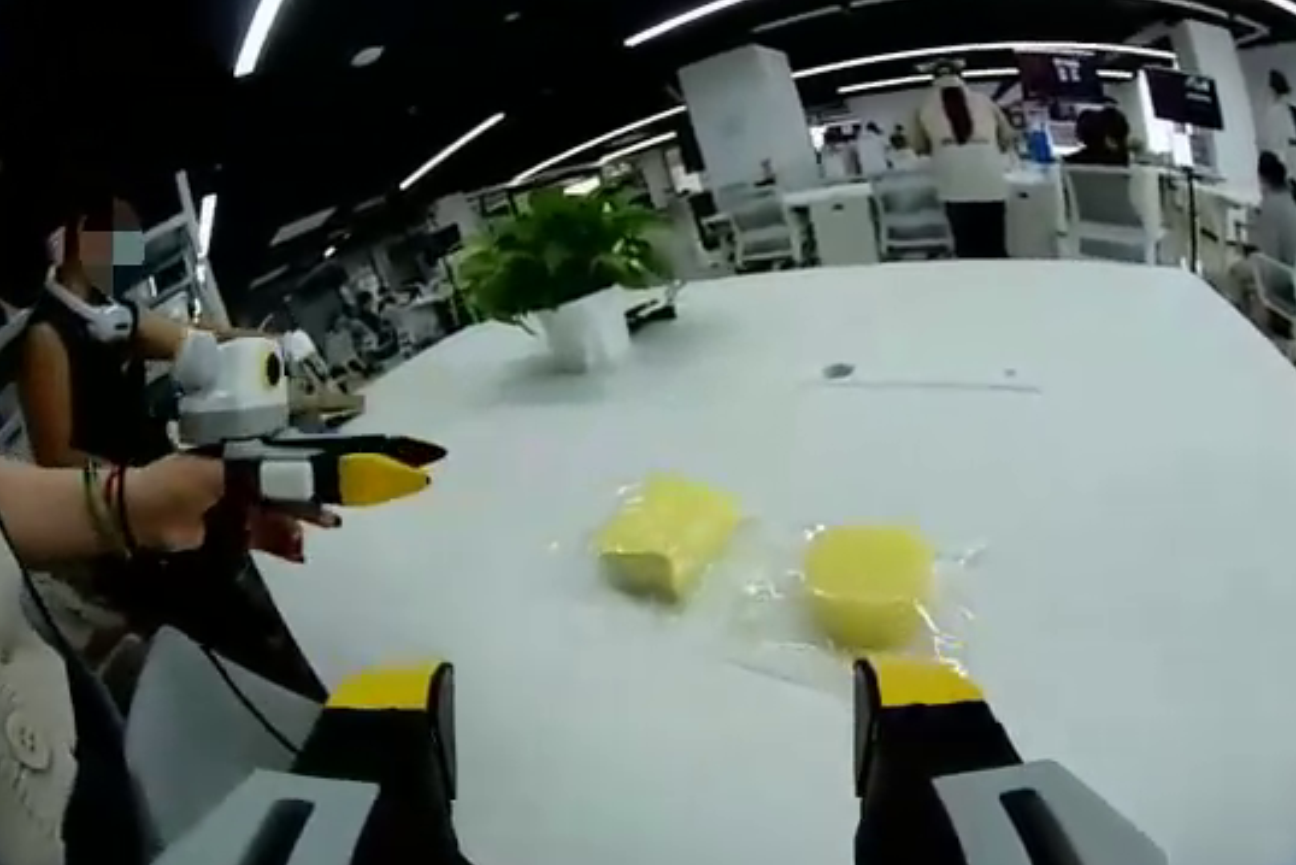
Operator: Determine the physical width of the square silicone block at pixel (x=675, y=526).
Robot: ~3.9 inches.
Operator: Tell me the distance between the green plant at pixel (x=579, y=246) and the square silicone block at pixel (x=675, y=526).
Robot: ~22.2 inches.
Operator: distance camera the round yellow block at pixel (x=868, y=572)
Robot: ~10.4 inches.
